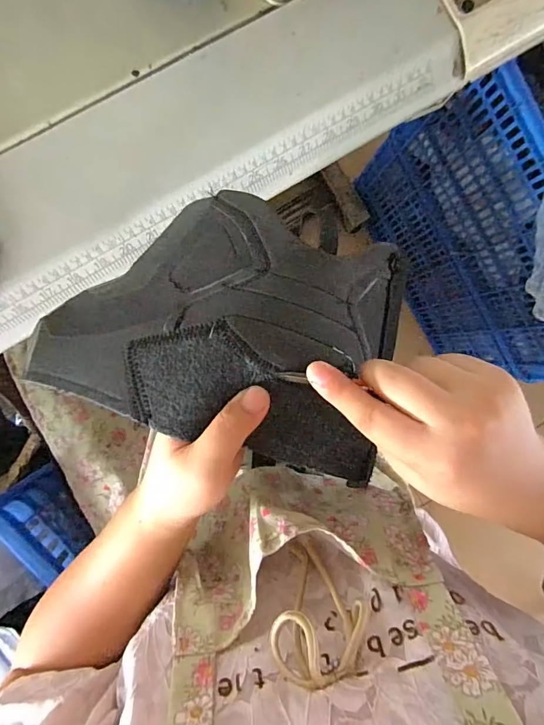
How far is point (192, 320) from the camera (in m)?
0.236
